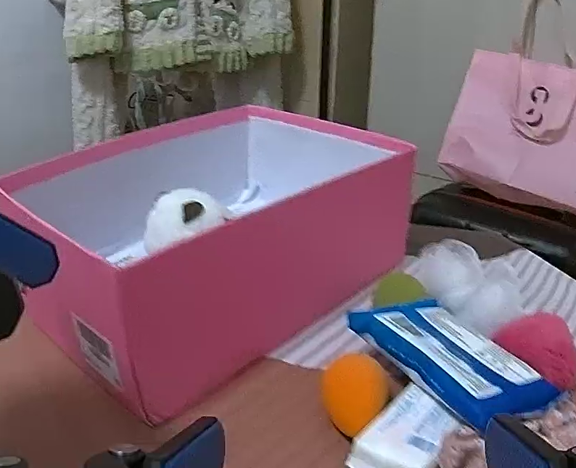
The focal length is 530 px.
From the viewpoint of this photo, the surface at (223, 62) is 4 feet away.
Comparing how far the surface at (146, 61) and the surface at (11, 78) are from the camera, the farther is the surface at (11, 78).
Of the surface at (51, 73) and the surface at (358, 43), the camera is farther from the surface at (51, 73).
